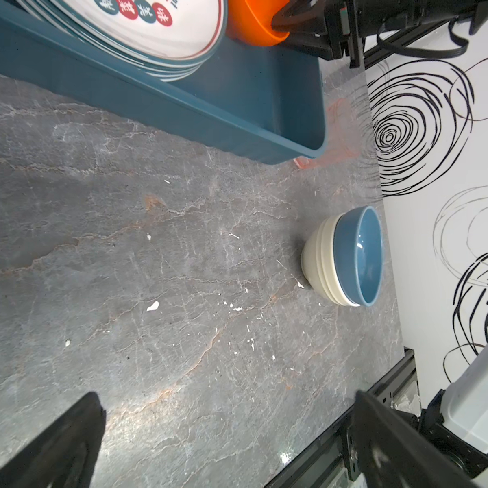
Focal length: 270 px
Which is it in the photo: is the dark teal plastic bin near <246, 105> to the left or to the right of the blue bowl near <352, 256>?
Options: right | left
left
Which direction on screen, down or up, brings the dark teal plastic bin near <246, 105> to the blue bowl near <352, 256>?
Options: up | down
down
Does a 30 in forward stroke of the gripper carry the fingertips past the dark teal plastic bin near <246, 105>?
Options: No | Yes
Yes
